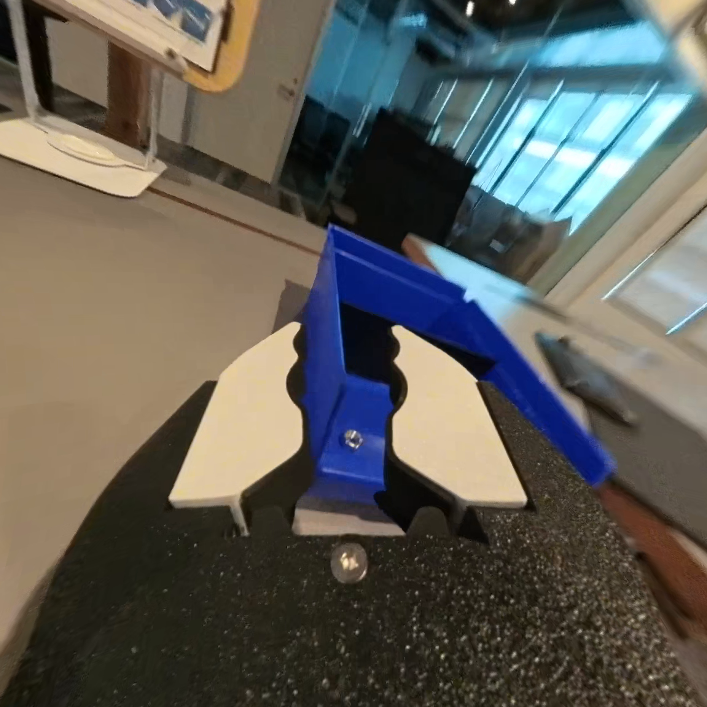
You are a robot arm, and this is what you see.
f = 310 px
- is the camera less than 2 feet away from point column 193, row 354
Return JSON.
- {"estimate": true}
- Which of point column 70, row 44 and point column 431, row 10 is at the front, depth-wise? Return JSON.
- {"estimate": "point column 70, row 44"}
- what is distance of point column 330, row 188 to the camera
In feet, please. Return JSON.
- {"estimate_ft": 12.1}
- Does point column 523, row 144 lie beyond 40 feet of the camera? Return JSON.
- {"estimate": false}
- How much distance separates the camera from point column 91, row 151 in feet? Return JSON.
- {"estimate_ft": 1.4}
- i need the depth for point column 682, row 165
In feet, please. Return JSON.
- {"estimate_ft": 9.5}
